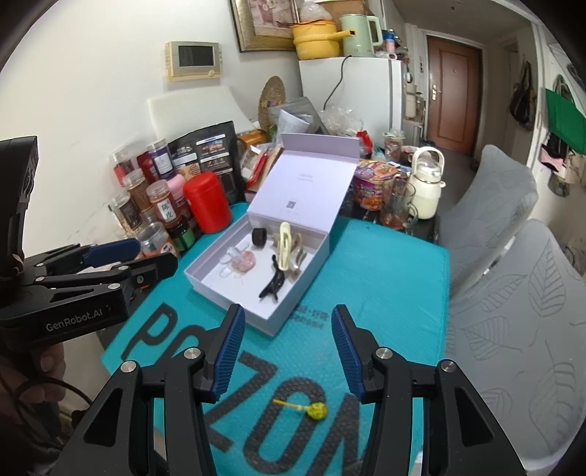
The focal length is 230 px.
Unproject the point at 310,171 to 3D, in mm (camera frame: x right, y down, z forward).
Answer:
(55, -197, 538)

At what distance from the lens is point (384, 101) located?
808 mm

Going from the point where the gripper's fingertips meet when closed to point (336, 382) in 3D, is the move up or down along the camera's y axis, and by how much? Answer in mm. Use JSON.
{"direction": "down", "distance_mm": 168}

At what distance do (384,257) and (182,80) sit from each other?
0.808 metres

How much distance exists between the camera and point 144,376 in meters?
0.065

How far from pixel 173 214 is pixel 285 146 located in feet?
1.176

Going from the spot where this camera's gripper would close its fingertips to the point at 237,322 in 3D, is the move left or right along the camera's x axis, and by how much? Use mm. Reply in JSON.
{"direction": "left", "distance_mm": 26}

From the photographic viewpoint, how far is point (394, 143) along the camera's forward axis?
2.369ft

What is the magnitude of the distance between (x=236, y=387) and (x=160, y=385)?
301 millimetres

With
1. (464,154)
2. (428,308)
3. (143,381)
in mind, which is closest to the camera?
(143,381)

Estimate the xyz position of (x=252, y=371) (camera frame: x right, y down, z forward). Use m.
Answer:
(-0.057, 0.199, 0.329)

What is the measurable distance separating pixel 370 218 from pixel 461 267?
0.360 meters

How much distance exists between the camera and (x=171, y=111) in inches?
21.61

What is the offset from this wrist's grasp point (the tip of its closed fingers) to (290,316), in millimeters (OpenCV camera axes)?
(4, 84, 269)

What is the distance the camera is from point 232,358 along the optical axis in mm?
92

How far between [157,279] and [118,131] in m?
0.607

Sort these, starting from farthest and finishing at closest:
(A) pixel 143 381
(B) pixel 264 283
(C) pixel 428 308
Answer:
1. (B) pixel 264 283
2. (C) pixel 428 308
3. (A) pixel 143 381

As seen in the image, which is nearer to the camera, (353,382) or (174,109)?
(353,382)

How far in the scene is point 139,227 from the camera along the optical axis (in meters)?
0.491

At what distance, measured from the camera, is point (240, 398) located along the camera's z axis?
11.62 inches

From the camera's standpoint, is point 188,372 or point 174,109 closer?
point 188,372

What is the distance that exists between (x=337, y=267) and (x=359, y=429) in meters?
0.318

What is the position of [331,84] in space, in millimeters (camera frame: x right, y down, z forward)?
(212, -800, 864)

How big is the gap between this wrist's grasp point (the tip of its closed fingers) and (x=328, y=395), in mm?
248

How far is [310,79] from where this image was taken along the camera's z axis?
0.890 metres

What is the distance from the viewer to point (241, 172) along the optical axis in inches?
24.74

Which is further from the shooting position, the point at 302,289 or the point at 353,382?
the point at 302,289
